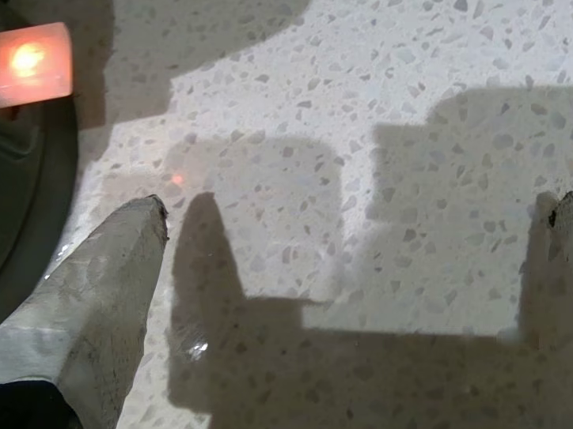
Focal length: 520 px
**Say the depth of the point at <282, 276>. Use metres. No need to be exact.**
roughly 0.14 m

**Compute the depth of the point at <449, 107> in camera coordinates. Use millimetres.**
roughly 147 mm

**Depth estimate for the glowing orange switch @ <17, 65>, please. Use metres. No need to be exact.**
roughly 0.13 m

